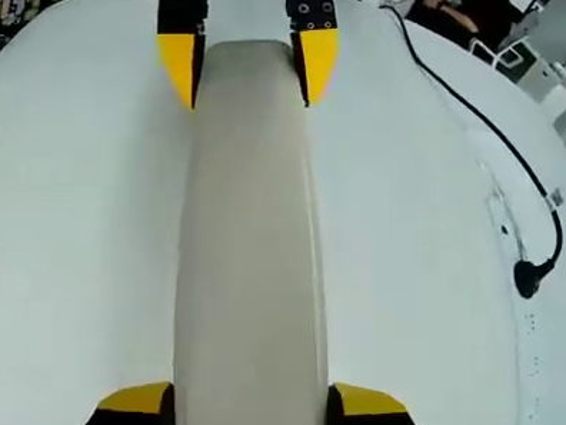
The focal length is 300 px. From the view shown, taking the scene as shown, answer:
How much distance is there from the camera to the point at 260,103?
0.137m

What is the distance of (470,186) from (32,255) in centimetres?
35.8

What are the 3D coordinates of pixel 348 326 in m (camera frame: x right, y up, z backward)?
(0.038, -0.063, -0.159)

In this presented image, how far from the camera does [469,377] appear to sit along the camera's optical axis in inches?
6.37

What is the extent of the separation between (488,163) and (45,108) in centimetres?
44.7

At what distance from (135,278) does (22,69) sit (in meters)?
0.278

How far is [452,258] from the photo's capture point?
0.675 ft

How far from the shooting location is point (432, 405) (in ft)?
0.479

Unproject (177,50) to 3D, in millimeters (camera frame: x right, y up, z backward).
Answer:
(-51, 86, -135)

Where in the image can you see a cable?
(540, 271)

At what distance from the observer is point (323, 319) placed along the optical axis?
3.94 inches

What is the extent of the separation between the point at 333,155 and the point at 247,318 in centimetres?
15.6

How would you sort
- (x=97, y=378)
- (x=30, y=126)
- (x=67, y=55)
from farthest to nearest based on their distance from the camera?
(x=67, y=55) > (x=30, y=126) > (x=97, y=378)

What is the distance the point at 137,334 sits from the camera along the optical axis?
12.8cm

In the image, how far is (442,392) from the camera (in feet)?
0.498

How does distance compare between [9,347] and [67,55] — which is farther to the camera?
[67,55]

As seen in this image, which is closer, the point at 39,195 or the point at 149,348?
the point at 149,348

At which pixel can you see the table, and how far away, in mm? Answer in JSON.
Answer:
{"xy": [16, 266], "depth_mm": 123}

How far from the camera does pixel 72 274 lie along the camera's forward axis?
13.2 centimetres
